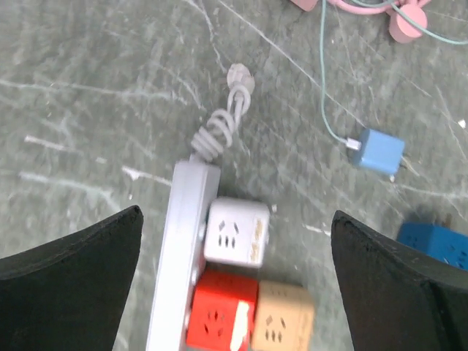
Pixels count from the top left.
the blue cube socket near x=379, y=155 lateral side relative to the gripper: right
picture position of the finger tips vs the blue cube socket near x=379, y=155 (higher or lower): lower
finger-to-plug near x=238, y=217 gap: 6.0 in
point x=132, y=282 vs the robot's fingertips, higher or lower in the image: lower
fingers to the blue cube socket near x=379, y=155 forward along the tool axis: 6.1 in
